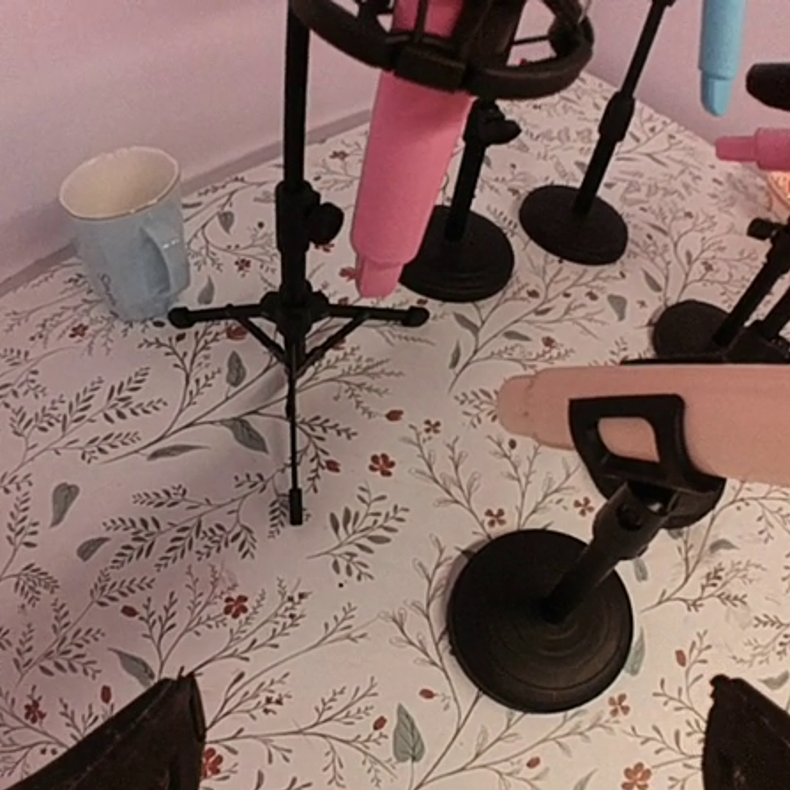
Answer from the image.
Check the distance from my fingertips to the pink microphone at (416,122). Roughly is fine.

18 centimetres

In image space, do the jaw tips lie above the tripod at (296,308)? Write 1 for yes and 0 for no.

0

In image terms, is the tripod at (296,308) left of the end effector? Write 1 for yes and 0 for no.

1

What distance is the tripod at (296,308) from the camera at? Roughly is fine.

34 centimetres

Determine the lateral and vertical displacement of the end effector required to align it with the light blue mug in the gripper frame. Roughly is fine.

21 centimetres to the left; 3 centimetres up

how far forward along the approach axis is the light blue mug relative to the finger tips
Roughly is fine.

29 centimetres

